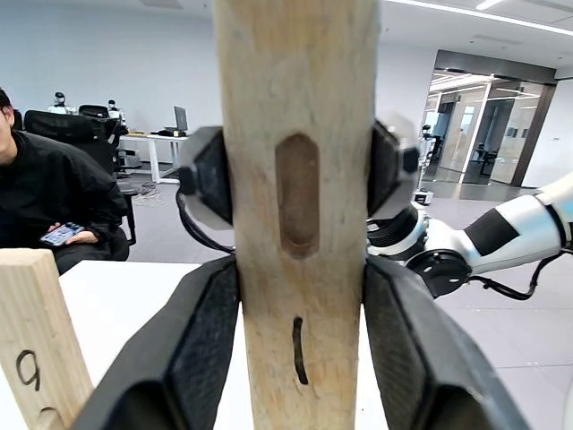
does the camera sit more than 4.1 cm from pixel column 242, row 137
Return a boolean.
True
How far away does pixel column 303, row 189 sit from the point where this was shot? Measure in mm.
Around 78 mm
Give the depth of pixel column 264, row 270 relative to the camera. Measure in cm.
Around 8.4 cm
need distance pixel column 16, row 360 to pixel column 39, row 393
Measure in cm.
Around 2.5 cm
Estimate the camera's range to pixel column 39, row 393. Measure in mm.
Around 161 mm
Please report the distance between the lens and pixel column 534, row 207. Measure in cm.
Around 29.2 cm
